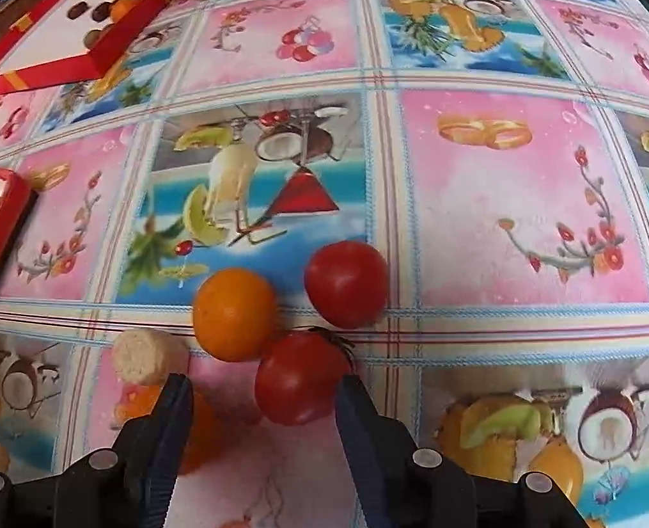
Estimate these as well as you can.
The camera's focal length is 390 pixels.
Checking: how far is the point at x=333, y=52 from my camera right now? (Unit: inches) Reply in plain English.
Seen from the camera, the point at x=333, y=52 lies at a depth of 9.2 inches.
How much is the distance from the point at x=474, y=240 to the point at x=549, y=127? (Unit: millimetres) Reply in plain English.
The distance from the point at x=474, y=240 to the point at x=549, y=127 is 94 millimetres.
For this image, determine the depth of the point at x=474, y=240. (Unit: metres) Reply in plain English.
Along the camera's viewing axis, the point at x=474, y=240 is 0.166 metres out.
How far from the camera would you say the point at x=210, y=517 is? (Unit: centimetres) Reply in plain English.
The point at x=210, y=517 sits 12.7 centimetres from the camera.
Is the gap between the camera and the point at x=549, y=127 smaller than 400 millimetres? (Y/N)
Y
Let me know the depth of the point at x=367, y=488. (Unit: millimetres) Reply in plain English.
In camera coordinates, the point at x=367, y=488 has a depth of 80 millimetres.
